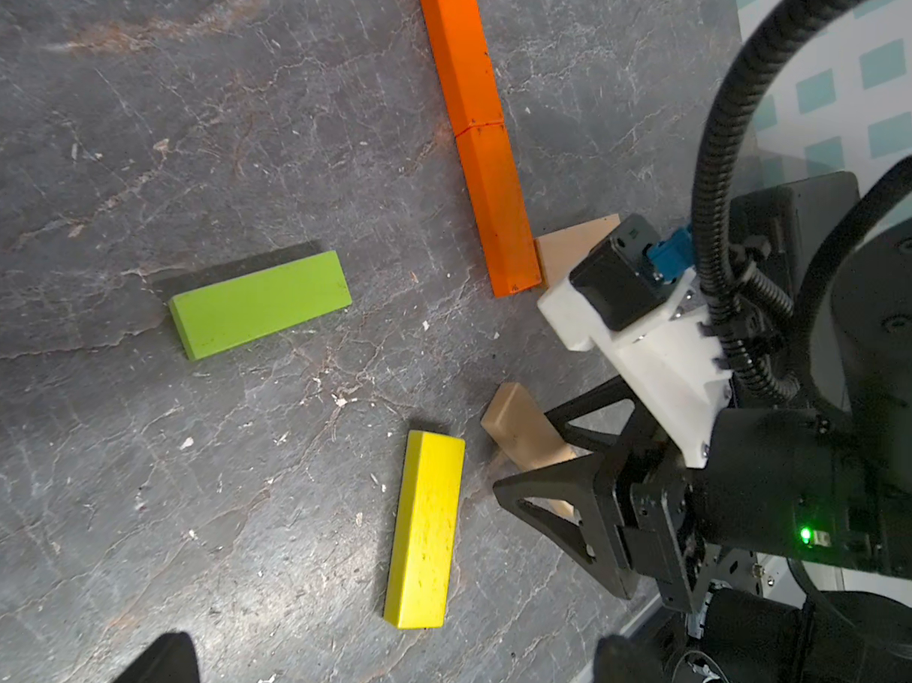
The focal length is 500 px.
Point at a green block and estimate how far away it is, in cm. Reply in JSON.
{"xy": [251, 306], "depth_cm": 20.8}
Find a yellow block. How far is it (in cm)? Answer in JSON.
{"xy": [426, 522], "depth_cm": 25.1}
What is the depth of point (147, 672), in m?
0.08
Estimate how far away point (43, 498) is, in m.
0.18
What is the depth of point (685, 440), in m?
0.20
